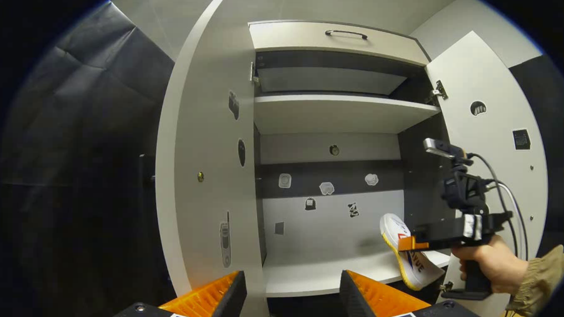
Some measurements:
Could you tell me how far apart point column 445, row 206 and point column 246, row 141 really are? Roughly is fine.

Estimated: 50 centimetres.

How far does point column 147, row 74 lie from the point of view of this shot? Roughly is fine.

Approximately 64 centimetres.

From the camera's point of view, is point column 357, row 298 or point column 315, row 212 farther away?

Farther: point column 315, row 212

